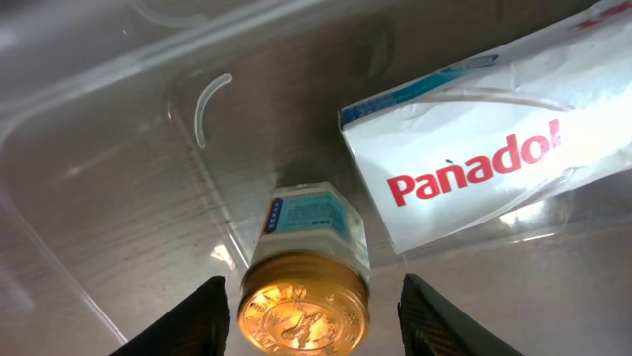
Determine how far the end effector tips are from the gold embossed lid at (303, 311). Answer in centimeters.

1.6 centimeters.

